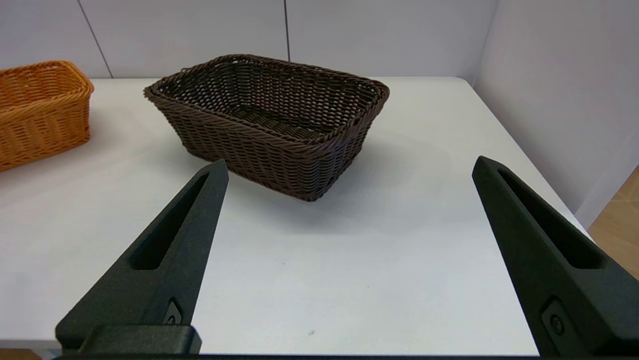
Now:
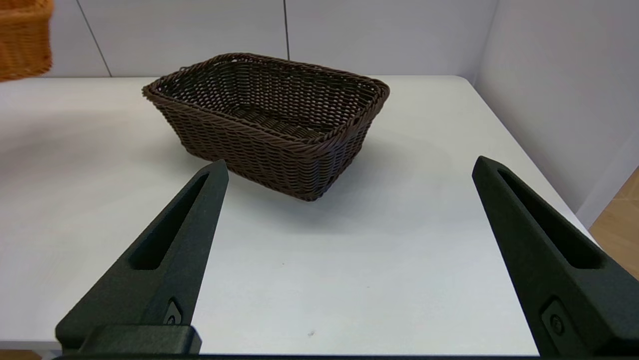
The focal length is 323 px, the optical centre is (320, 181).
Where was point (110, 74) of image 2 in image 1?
[111, 75]
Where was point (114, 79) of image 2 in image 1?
[115, 80]
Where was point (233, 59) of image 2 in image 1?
[234, 60]
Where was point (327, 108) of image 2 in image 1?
[328, 109]
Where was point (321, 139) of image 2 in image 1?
[322, 139]
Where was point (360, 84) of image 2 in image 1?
[360, 85]
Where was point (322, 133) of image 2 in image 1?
[322, 134]
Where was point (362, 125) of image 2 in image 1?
[362, 126]
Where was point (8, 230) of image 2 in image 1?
[9, 229]
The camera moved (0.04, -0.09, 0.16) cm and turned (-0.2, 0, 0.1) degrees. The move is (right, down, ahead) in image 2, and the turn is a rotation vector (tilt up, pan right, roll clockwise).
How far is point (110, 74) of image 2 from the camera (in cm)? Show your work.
Match in image 1: (111, 75)
Lens distortion: small
With the camera's turn undone = (111, 75) rotated by (0.2, 0, -0.1) degrees = (111, 74)
Disparity in x = 111 - 110 = 1 px, too small to triangulate
Estimated depth ~ 75.6 cm
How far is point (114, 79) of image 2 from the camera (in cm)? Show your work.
Match in image 1: (115, 80)
Lens distortion: small
With the camera's turn undone = (115, 80) rotated by (0.2, 0, -0.1) degrees = (115, 79)
Disparity in x = 115 - 114 = 1 px, too small to triangulate
Estimated depth ~ 75.4 cm
